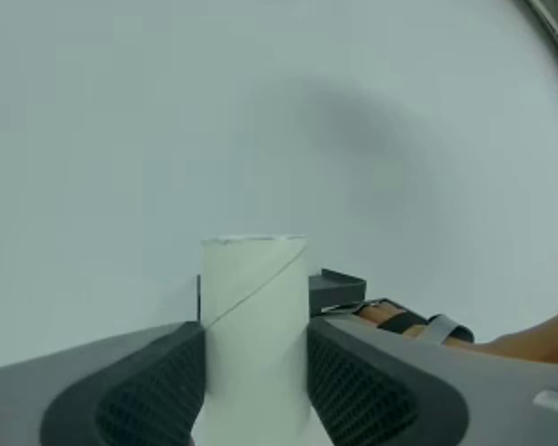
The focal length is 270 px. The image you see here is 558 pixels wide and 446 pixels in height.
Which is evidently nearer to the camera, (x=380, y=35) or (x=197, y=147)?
(x=197, y=147)

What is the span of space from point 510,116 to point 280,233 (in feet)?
2.978

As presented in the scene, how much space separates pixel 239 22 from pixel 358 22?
243 millimetres

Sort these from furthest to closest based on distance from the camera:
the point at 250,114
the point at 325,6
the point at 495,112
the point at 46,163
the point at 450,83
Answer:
the point at 495,112 → the point at 450,83 → the point at 325,6 → the point at 250,114 → the point at 46,163

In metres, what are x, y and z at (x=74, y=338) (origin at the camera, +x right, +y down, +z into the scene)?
(-0.227, 0.138, 0.254)

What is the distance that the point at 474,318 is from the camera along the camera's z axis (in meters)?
0.577

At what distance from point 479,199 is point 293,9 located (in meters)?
0.582

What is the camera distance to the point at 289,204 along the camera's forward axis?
356 millimetres

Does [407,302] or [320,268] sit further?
[407,302]

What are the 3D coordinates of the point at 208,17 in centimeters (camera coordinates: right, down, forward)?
(-9.3, -27.8, 29.8)

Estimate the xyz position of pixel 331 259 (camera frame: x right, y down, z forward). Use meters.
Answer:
(0.074, 0.052, 0.386)

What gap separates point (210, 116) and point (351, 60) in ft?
0.883

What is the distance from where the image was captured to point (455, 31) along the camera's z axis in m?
0.579

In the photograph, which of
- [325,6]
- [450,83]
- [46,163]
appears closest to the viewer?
[46,163]

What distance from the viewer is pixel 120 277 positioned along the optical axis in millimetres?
273

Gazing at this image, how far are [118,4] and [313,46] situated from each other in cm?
29.0

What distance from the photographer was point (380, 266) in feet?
1.405

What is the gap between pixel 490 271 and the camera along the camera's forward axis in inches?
23.92

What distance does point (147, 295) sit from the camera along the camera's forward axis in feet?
0.944

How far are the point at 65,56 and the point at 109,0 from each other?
9.8cm

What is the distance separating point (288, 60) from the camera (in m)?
0.350

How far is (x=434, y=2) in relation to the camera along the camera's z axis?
54.4 centimetres

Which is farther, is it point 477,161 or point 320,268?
point 477,161
